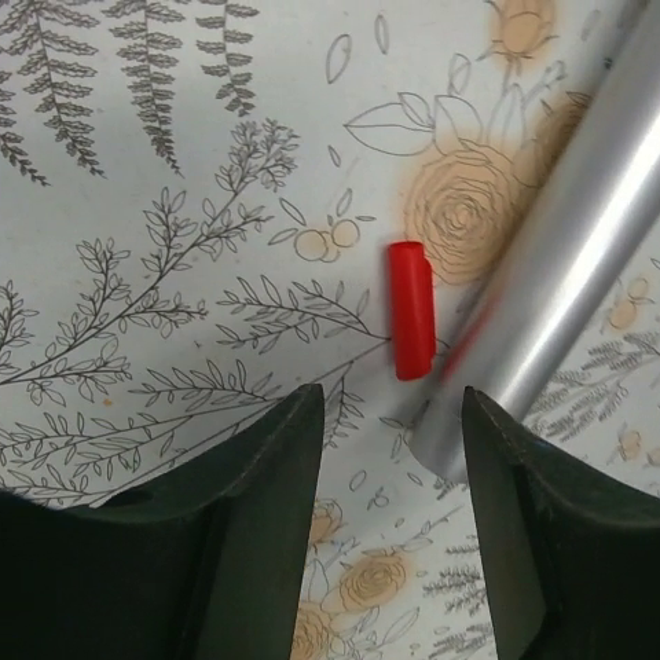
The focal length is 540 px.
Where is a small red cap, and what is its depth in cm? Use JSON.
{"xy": [411, 310], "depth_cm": 16.2}
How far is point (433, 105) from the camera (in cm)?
15.2
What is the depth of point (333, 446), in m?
0.18
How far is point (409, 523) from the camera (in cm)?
20.4
